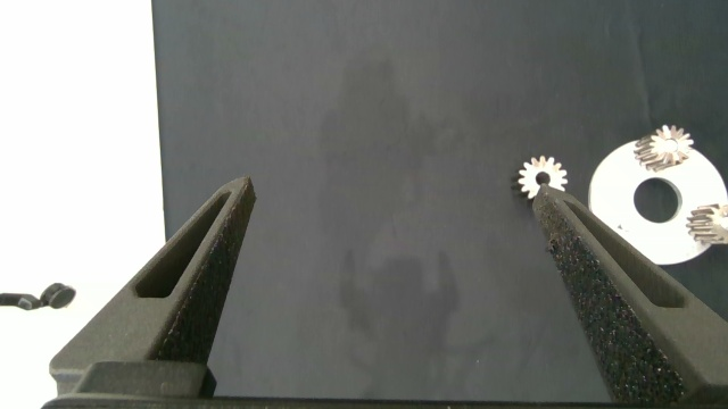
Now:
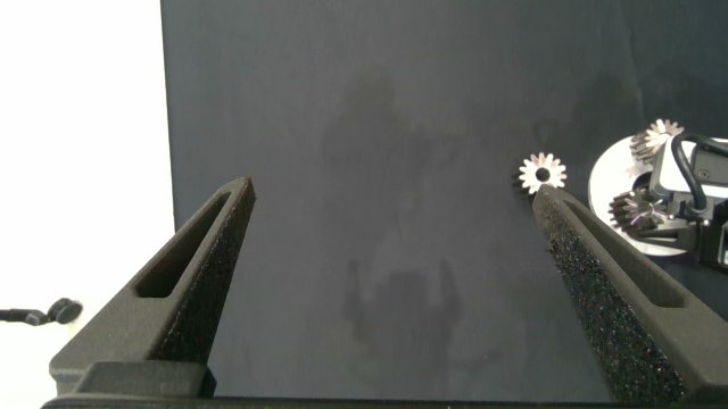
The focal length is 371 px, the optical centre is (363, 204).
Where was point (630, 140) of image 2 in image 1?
[634, 145]
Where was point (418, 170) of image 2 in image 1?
[415, 170]
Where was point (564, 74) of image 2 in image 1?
[569, 74]
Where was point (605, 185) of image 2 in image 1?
[607, 192]
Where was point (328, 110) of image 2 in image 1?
[324, 105]
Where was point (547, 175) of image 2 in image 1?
[548, 179]
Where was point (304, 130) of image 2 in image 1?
[299, 124]
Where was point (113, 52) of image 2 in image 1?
[100, 37]
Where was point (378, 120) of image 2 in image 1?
[375, 117]
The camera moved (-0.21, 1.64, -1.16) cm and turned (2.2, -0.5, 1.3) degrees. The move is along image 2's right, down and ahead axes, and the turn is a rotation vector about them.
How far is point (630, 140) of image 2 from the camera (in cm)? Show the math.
In image 1: (634, 145)
Lens distortion: small
Corrected for the turn = (634, 145) rotated by (-2.2, 0.5, -1.3) degrees = (636, 153)
Shift in y = 153 - 140 = 13 px
Pixels from centre = 153 - 204 = -51 px
Depth = (focal length * move down - pixels from centre * move ahead) / shift = (371 * 1.64 - (-51) * (-1.16)) / 13 = (608.44 - 59.16) / 13 = 549.28 / 13 = 42.3 cm
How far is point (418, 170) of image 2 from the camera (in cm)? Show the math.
In image 1: (415, 170)
Lens distortion: small
Corrected for the turn = (415, 170) rotated by (-2.2, 0.5, -1.3) degrees = (418, 183)
Shift in y = 183 - 170 = 13 px
Pixels from centre = 183 - 204 = -21 px
Depth = (focal length * move down - pixels from centre * move ahead) / shift = (371 * 1.64 - (-21) * (-1.16)) / 13 = (608.44 - 24.36) / 13 = 584.08 / 13 = 44.9 cm
